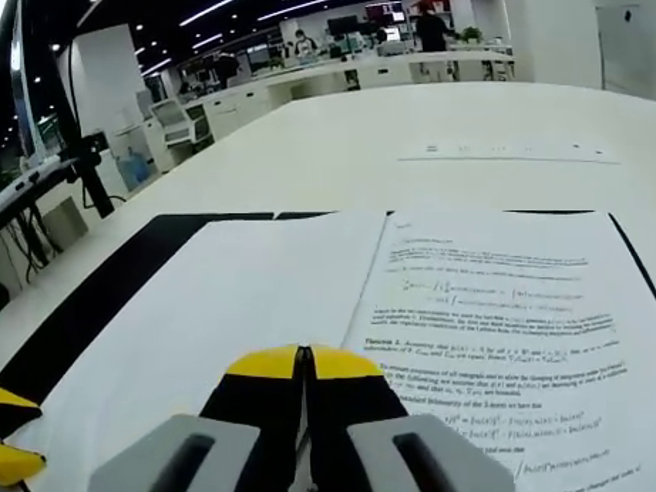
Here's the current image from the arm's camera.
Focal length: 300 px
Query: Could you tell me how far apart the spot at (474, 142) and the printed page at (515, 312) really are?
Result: 10.8 inches
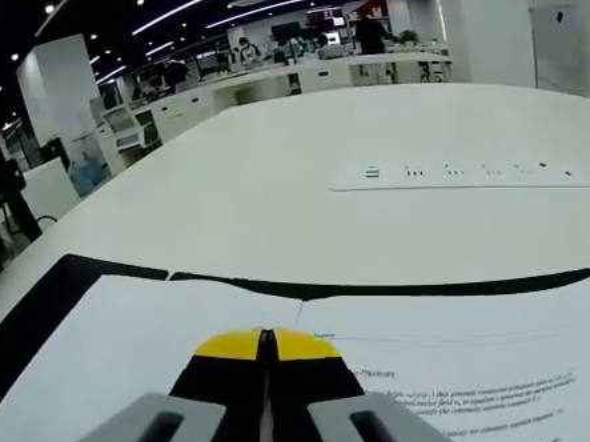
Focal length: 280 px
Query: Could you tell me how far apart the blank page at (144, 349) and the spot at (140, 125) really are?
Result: 119.5 inches
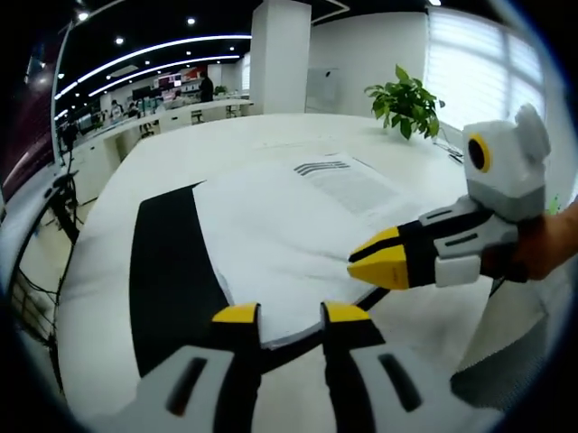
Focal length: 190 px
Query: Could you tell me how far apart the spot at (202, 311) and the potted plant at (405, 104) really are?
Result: 37.6 inches
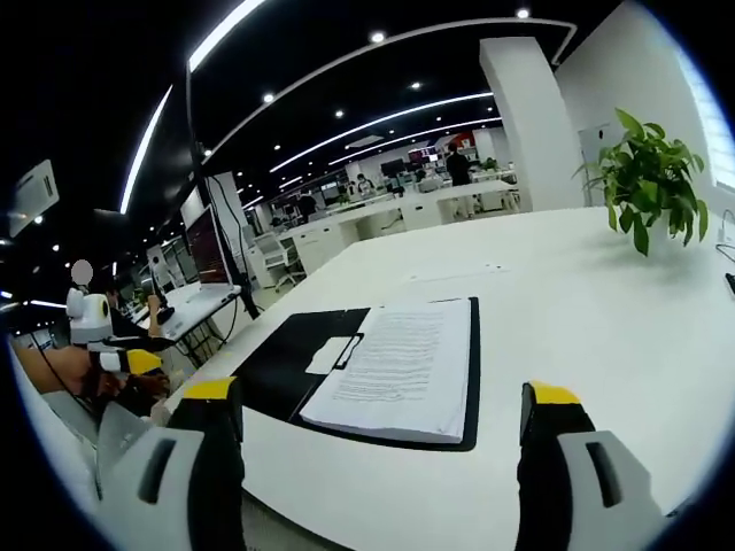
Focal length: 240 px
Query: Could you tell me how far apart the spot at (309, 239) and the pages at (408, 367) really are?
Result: 110.8 inches
